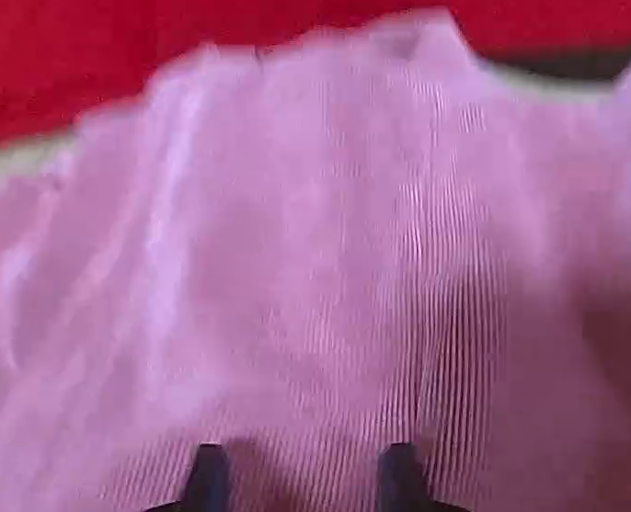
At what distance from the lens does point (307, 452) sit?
4.86 inches

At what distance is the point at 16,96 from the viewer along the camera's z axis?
1.343 feet

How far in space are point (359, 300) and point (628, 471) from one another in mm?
79

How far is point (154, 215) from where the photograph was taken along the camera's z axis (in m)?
0.189

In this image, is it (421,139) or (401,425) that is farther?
(421,139)

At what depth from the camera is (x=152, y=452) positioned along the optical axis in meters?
0.134

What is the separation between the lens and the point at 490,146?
0.549 feet

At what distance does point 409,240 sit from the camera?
15.0cm

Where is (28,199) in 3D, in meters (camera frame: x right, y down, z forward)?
(-0.127, -0.027, 0.229)

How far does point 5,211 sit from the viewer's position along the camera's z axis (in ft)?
0.752

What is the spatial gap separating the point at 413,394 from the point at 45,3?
418 mm

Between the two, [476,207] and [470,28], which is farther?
[470,28]

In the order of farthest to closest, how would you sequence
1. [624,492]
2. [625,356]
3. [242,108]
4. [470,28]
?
1. [470,28]
2. [242,108]
3. [625,356]
4. [624,492]

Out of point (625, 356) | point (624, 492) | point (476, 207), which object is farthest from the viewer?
point (476, 207)

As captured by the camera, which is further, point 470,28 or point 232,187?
point 470,28

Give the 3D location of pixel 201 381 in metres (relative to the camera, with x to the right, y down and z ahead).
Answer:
(-0.030, 0.033, 0.144)

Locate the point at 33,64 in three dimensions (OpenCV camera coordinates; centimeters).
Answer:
(-22.3, -15.8, 39.7)

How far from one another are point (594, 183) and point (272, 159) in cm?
10.1

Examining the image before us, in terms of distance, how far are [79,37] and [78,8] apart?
2.3 centimetres

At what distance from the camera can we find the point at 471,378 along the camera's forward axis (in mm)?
128

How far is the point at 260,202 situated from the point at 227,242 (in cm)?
1.6

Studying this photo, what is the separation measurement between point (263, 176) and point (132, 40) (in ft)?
0.815

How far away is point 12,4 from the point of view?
0.393 metres
